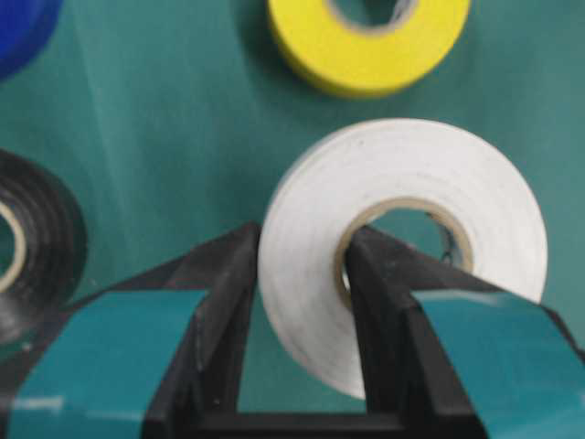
The white tape @ (439, 169) sits 14 centimeters from the camera.
The spot at (176, 57) sits 23 centimeters from the camera.
The spot at (352, 57) sits 22 centimeters from the camera.
The spot at (85, 292) sits 22 centimeters from the camera.
